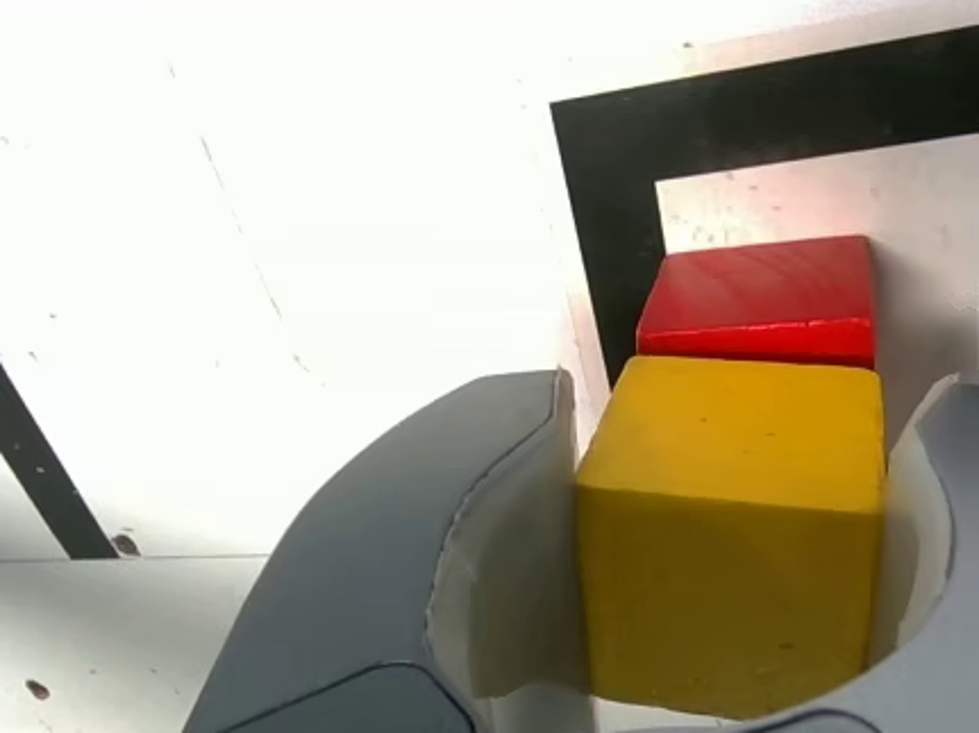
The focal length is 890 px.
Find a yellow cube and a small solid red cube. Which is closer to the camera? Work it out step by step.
Yellow cube: at (728, 484), depth ≈ 11.5 cm
Small solid red cube: at (784, 300), depth ≈ 15.6 cm
Comparison: 11.5 < 15.6
Closer: yellow cube
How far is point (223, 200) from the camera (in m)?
0.20
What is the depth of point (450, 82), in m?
0.17
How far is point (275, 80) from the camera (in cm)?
18.2
